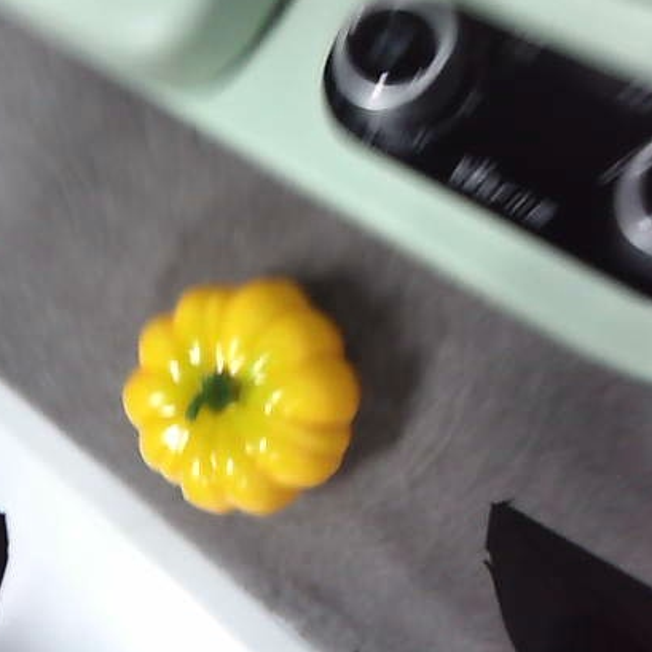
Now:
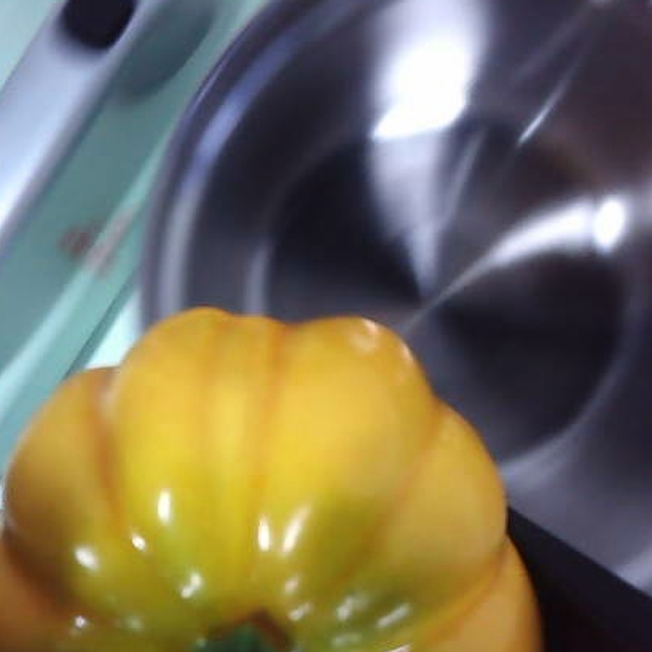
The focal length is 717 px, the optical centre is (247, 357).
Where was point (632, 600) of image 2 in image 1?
on the gripper
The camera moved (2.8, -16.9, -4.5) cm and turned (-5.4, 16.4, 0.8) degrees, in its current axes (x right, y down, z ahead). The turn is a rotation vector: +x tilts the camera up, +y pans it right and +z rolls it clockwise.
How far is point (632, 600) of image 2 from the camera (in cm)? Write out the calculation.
Match in image 1: it moves with the camera, so can't triangulate
Depth by eye: about 8.8 cm
